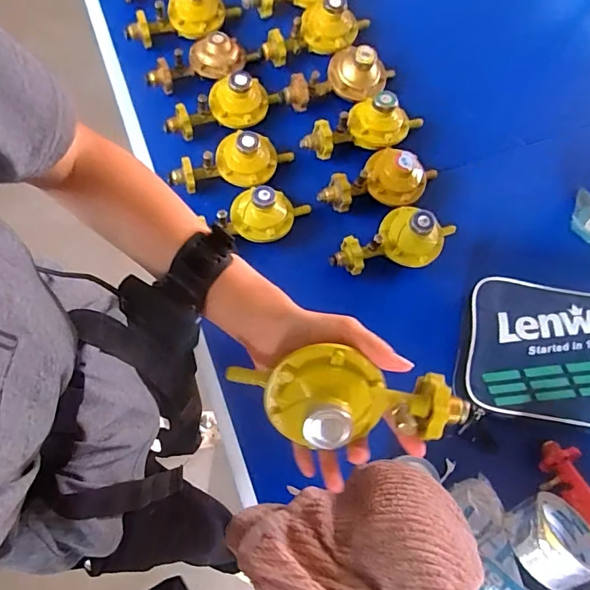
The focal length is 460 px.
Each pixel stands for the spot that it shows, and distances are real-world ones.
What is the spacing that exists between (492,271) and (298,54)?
0.434 m

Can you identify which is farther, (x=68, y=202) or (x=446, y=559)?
(x=68, y=202)

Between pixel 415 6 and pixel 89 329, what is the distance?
1097mm

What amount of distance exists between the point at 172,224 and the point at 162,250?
0.79 inches

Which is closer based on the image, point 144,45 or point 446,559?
point 446,559

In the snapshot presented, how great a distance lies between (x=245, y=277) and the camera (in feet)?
1.168

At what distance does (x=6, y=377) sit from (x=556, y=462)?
1.937 ft

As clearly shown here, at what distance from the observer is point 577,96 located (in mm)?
915

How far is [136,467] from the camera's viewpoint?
42.7 cm

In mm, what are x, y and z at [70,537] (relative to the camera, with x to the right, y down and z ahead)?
(-205, 220, 368)

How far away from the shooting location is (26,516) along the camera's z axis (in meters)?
0.335

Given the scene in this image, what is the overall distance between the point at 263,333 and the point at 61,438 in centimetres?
18.4

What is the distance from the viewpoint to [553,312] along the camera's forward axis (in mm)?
617

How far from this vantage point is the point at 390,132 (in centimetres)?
69.4

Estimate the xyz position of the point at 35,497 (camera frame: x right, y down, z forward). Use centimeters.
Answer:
(-21.4, 16.7, 33.5)

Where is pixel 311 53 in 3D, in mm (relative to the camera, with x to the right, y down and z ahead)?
(16, -353, 778)

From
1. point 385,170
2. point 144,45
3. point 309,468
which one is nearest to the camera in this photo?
point 309,468

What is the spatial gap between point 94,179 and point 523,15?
95.0 cm

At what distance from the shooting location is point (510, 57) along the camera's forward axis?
1021 mm

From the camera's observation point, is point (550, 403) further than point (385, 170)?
No

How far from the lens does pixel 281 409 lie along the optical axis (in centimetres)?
31.9

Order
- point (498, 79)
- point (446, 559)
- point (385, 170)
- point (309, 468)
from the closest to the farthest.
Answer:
point (446, 559) < point (309, 468) < point (385, 170) < point (498, 79)

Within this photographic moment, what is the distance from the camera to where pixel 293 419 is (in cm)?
31.6
